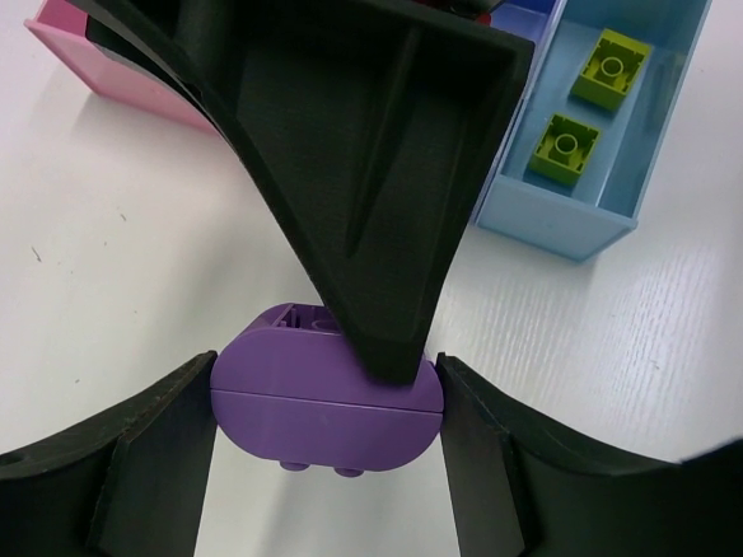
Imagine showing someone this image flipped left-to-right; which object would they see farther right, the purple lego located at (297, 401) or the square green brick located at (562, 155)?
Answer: The purple lego.
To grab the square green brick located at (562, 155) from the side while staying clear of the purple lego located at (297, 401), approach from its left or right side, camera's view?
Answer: Right.
